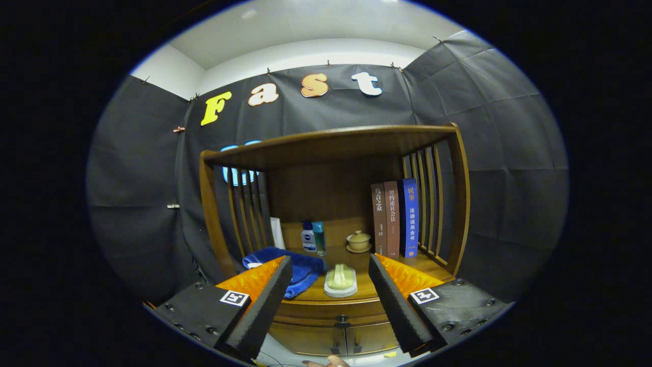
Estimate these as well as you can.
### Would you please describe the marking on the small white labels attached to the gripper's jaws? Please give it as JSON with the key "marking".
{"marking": "black-and-white square fiducial-style pattern"}

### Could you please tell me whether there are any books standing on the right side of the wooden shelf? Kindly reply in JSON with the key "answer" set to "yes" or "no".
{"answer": "yes"}

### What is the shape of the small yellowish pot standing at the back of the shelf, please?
Rounded, with a lid

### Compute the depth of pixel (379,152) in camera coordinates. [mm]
478 mm

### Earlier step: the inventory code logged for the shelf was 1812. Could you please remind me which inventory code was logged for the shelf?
1812

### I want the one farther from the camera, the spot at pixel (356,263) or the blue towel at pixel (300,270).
The spot at pixel (356,263)

